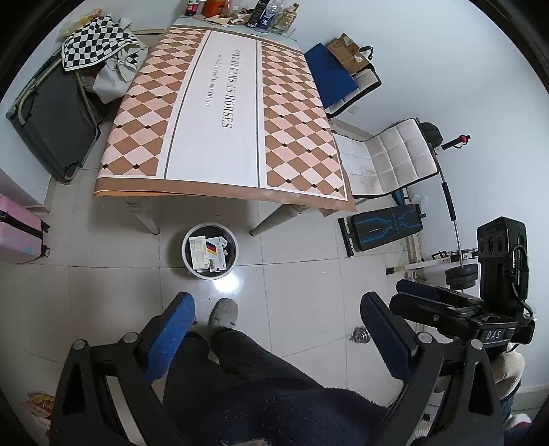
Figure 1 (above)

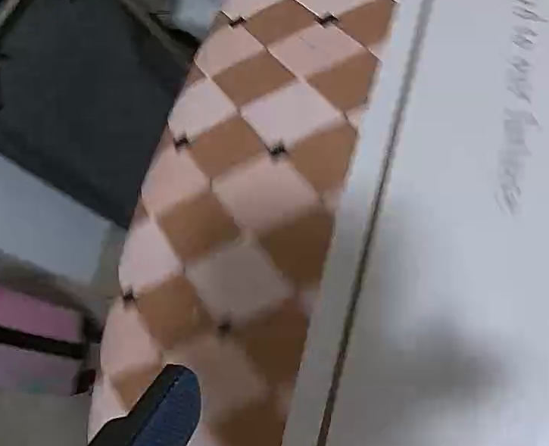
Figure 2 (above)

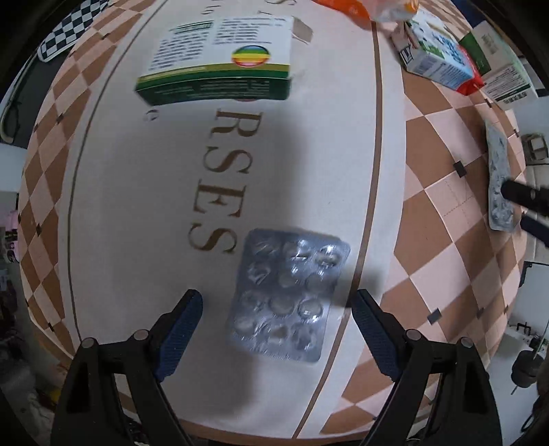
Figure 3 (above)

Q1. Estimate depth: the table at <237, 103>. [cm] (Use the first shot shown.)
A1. The camera is 53.7 cm from the table at <237, 103>.

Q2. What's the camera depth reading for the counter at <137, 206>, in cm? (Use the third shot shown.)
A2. Roughly 11.4 cm from the viewpoint.

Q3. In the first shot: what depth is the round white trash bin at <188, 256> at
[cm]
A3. It's about 87.0 cm away.

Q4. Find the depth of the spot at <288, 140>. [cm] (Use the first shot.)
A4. The camera is 57.4 cm from the spot at <288, 140>.

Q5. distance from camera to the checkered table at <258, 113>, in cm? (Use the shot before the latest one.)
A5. Maybe 32.8 cm.

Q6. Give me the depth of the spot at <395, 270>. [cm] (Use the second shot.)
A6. 24.8 cm.

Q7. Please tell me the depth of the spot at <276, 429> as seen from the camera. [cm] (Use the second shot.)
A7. Close to 24.1 cm.

